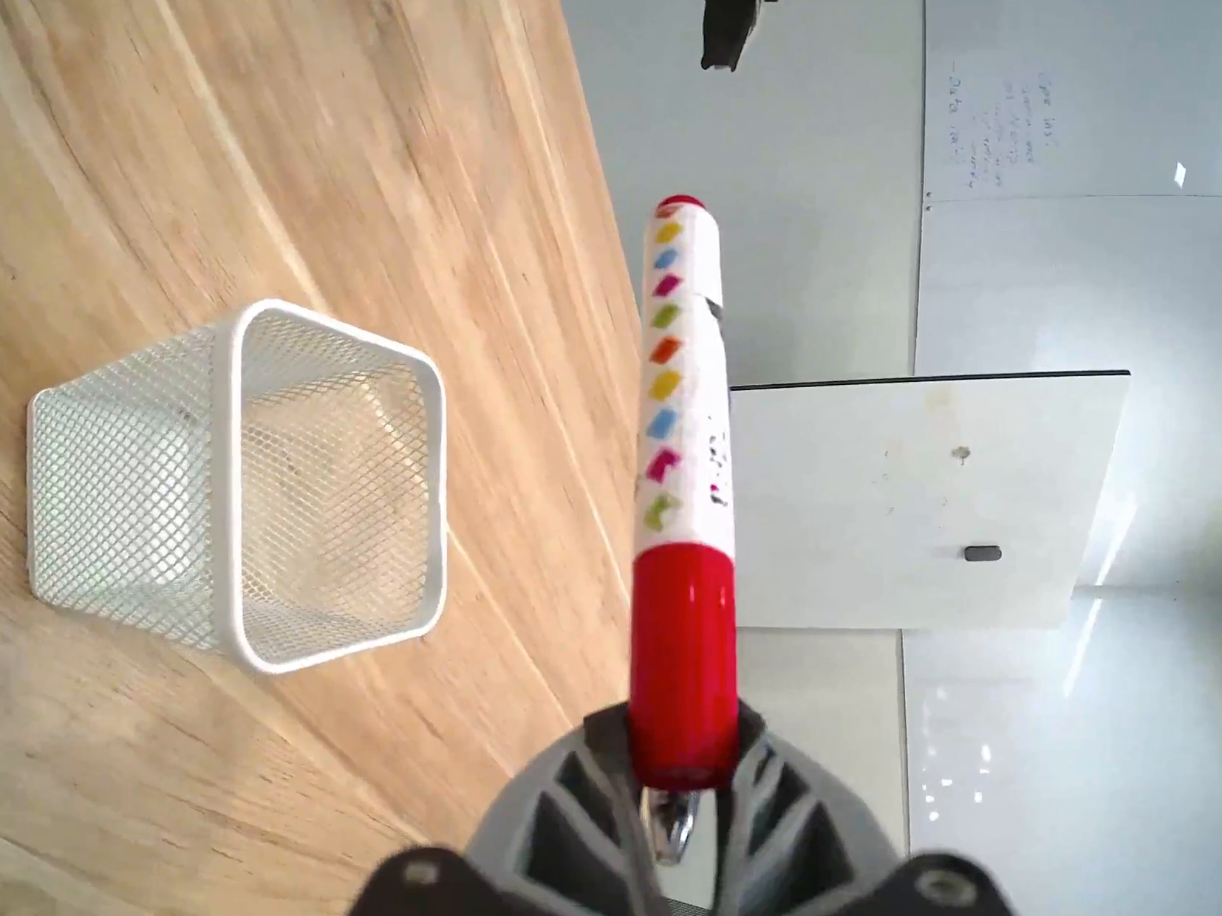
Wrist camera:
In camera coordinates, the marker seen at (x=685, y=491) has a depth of 11.7 cm.
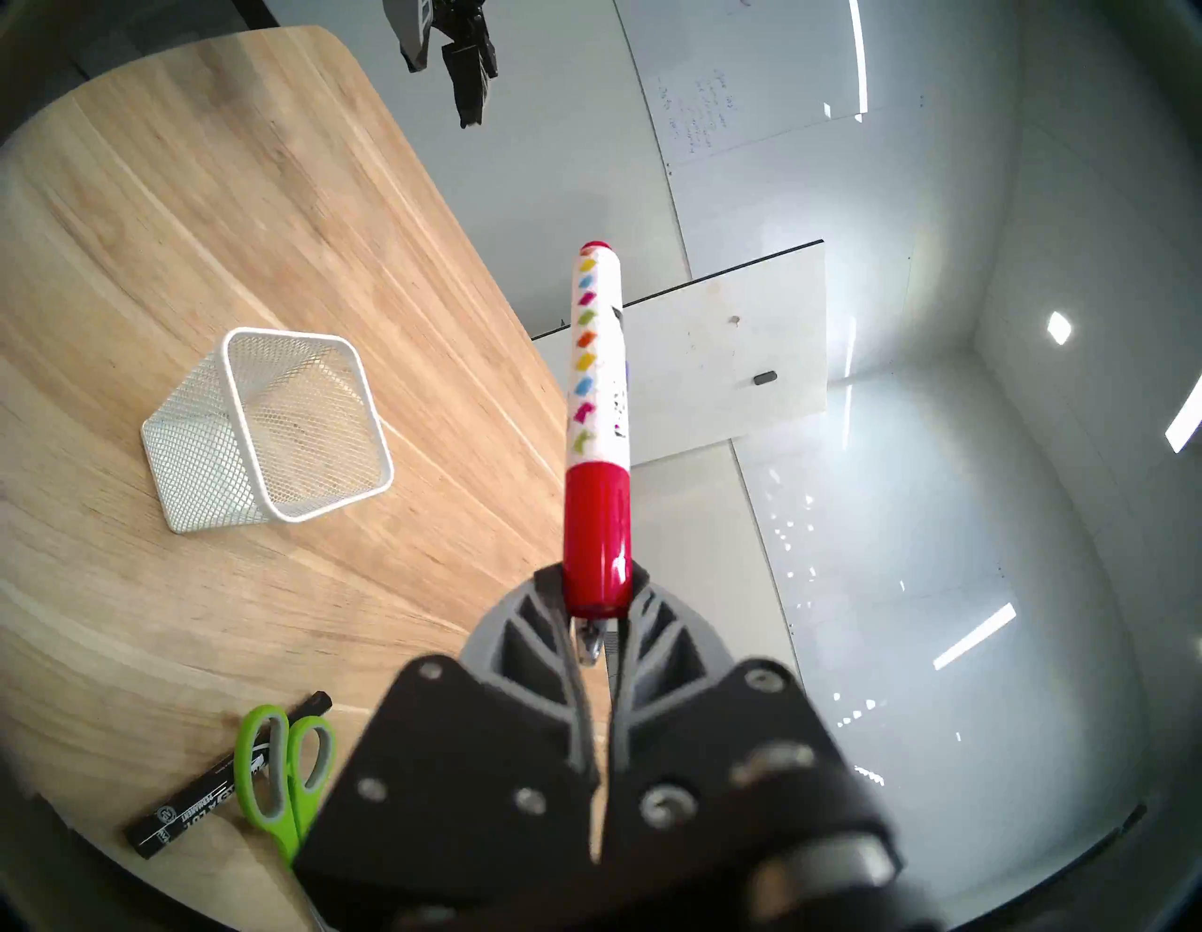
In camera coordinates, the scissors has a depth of 21.3 cm.
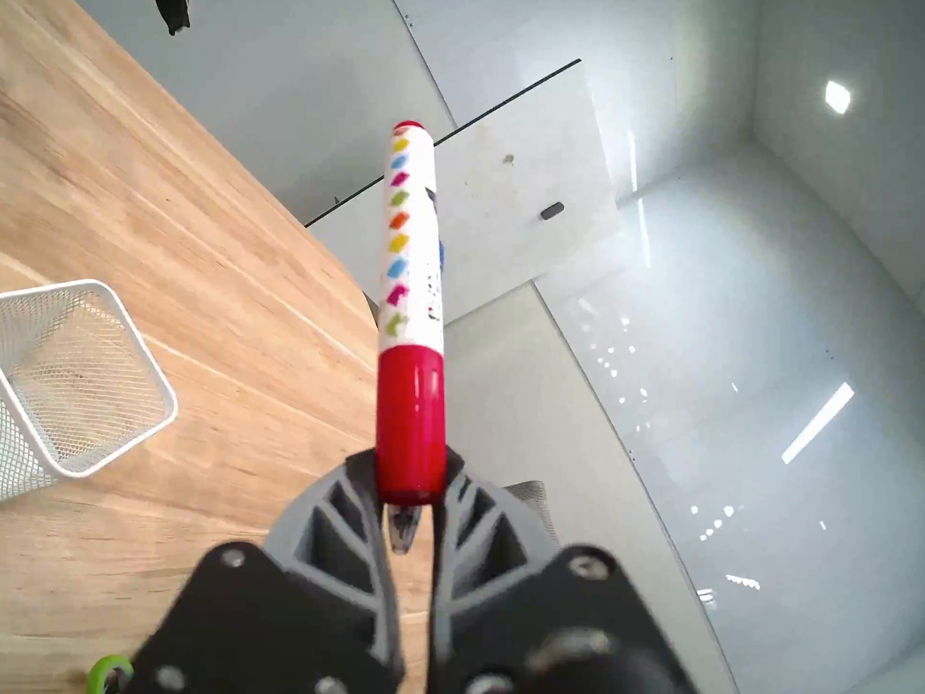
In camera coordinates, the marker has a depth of 10.2 cm.
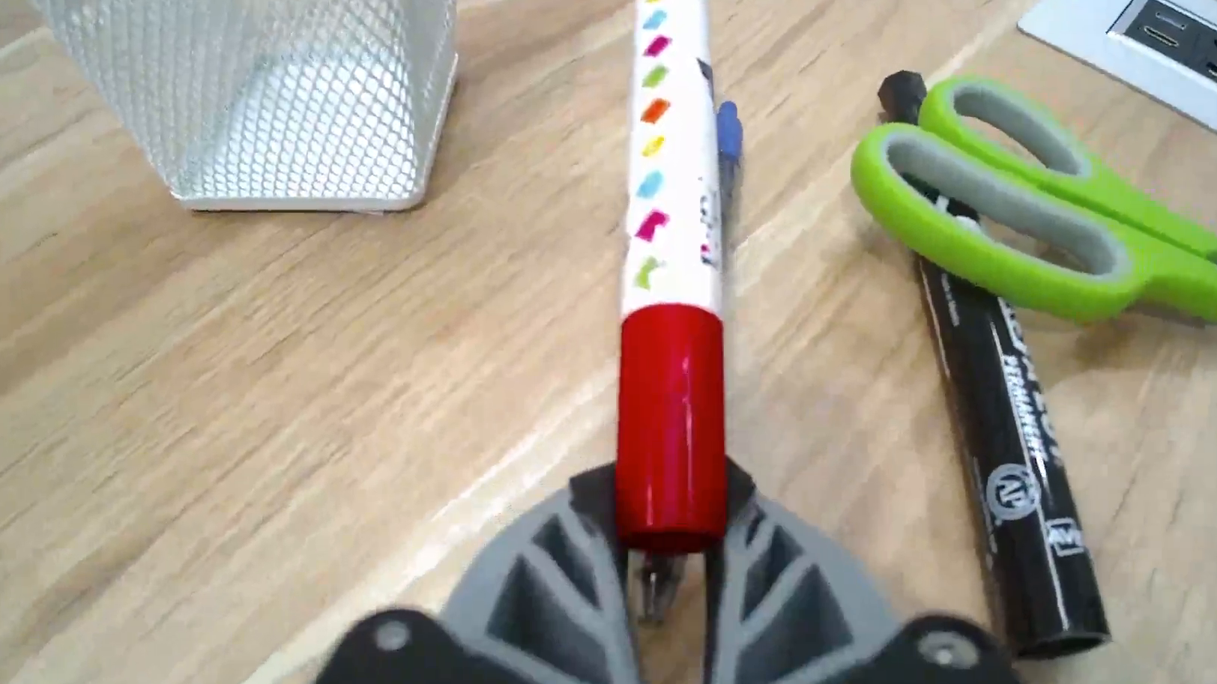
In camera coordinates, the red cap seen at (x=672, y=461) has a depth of 9.9 cm.
